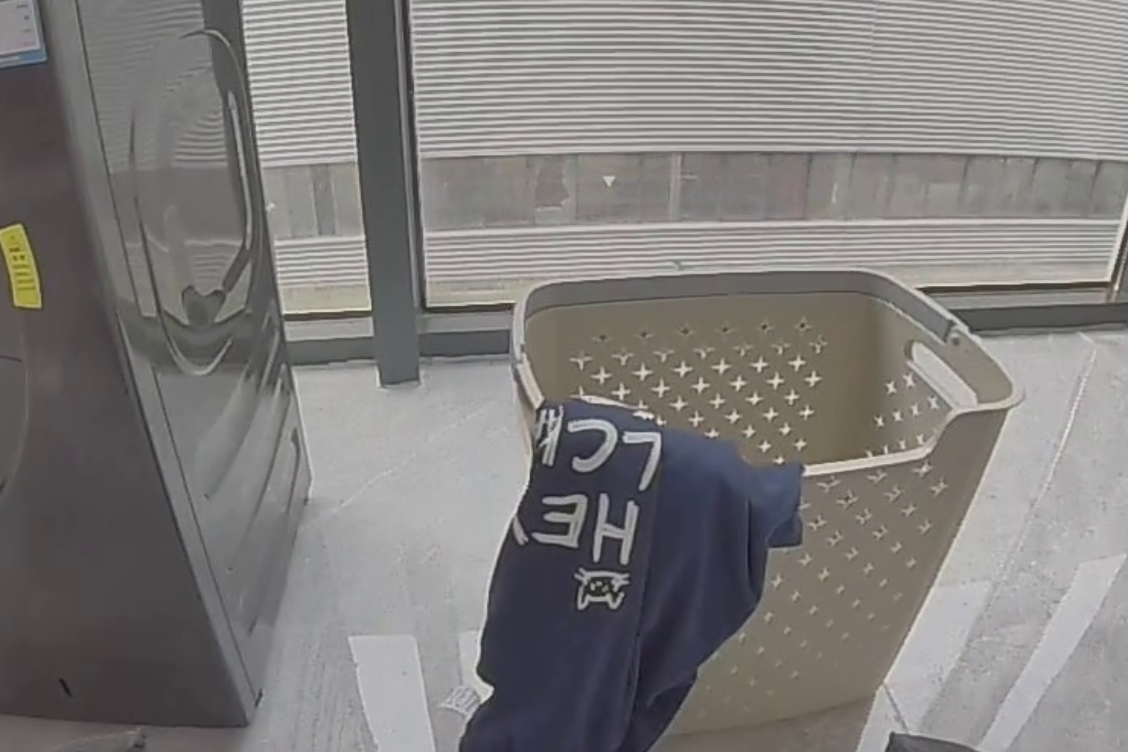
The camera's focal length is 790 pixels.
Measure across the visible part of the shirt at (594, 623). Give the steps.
Actual size: about 16.0 cm
Edge pixels: (488, 593), (713, 657)
Size in pixels = sqrt((713 - 488)^2 + (657 - 593)^2) = 234 px
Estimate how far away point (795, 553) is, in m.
0.56
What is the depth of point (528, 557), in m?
0.50
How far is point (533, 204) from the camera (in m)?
1.31
